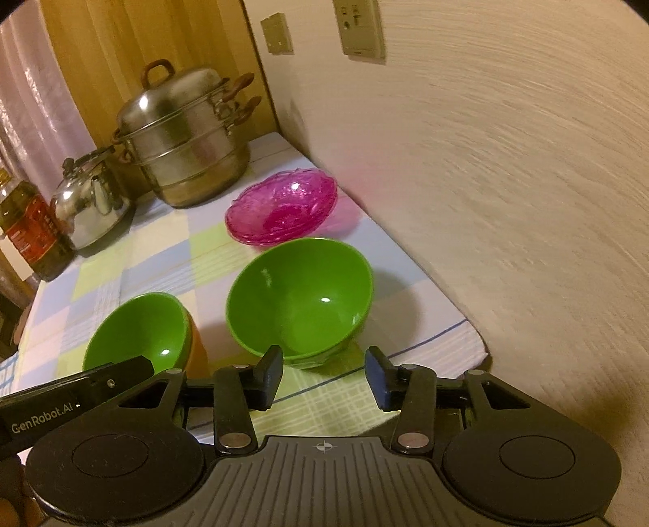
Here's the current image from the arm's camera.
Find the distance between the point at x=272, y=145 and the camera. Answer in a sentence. From the lens, the point at x=272, y=145 is about 732mm away.
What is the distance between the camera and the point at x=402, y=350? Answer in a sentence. The point at x=402, y=350 lies at roughly 305mm from the camera.
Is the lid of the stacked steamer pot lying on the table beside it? No, the lid is sitting on top of the pot.
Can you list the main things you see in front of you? I see bowls, a pink dish, a kettle, a steamer pot, a bottle with a red label, a checked tablecloth and my gripper.
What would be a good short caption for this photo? Bowls and cookware on a table
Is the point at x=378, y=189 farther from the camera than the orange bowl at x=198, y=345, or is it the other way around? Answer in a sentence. Of the pair the point at x=378, y=189 and the orange bowl at x=198, y=345, the one farther out is the point at x=378, y=189.
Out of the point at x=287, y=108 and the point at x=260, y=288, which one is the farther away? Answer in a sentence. Between the point at x=260, y=288 and the point at x=287, y=108, the one that lies farther from the camera is the point at x=287, y=108.
